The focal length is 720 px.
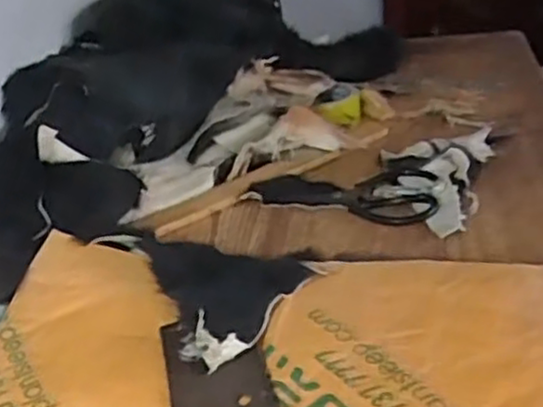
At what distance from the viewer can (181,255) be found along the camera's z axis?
0.815 meters

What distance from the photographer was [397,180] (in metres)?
0.955

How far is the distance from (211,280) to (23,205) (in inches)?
10.53

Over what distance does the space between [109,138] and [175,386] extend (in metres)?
0.449

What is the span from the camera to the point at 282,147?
1.038 m

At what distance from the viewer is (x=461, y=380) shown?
0.622 metres

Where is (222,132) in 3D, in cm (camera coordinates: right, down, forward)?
(-7.1, -10.4, 105.3)

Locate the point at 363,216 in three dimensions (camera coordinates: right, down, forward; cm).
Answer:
(11.9, 1.7, 92.7)

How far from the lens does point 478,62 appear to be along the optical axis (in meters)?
1.337

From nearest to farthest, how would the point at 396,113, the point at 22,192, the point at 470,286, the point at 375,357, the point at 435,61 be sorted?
the point at 375,357, the point at 470,286, the point at 22,192, the point at 396,113, the point at 435,61

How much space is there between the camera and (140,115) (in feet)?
3.424

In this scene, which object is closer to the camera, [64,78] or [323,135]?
[64,78]

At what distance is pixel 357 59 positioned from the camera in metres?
1.424

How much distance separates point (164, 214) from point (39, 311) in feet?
0.766

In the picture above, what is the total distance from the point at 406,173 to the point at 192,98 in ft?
1.116

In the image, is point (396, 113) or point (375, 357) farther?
point (396, 113)

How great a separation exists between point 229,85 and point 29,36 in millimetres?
316

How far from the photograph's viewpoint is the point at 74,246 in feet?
2.792

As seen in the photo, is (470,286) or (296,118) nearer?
(470,286)

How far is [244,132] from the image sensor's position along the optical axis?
1060 mm

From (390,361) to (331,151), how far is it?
479 mm

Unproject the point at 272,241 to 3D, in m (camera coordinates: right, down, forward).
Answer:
(0.002, 0.047, 0.905)

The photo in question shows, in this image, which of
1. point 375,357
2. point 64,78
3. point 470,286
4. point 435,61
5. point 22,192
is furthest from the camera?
point 435,61
